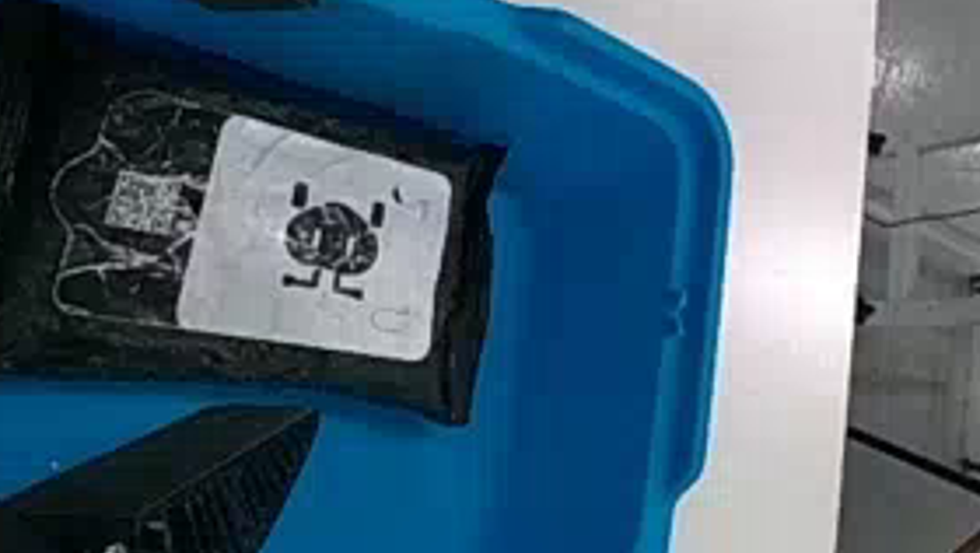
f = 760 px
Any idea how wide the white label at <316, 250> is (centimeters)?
Maybe 6.3 centimeters.

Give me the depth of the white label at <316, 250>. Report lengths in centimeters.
Roughly 20.2 centimeters from the viewpoint.

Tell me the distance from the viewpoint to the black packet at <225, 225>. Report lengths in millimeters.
Maybe 190 millimeters.

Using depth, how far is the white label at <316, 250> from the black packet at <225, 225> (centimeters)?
It comes to 2.3 centimeters.

